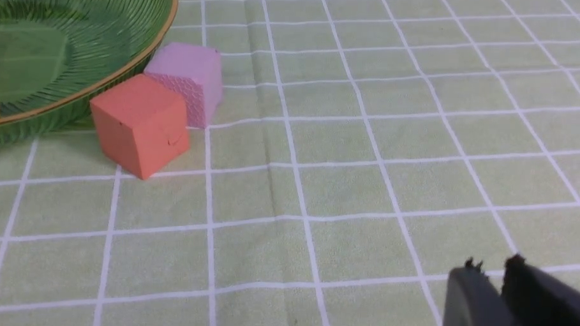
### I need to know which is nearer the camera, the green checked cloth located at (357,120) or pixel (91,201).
pixel (91,201)

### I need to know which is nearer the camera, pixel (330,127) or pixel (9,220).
pixel (9,220)

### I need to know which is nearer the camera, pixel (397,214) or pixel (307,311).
pixel (307,311)

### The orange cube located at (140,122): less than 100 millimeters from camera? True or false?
false

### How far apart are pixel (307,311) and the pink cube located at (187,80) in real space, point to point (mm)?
153 millimeters

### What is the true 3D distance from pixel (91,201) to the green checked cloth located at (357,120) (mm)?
173 millimeters

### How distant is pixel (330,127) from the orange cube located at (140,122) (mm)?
125 millimeters

